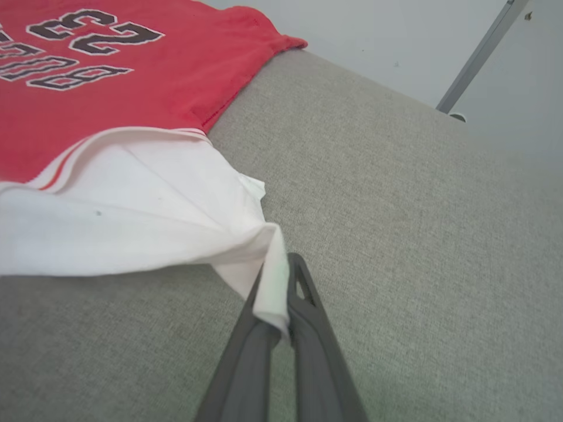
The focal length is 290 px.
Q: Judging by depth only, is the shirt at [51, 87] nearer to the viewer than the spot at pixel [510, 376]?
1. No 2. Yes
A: 1
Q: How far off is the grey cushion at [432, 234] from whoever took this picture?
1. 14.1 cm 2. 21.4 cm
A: 2
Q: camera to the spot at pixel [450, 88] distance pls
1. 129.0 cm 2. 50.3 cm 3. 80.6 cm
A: 2
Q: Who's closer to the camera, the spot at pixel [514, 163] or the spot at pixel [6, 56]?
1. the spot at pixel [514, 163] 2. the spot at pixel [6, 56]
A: 2
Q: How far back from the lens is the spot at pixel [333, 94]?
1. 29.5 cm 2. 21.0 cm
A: 1
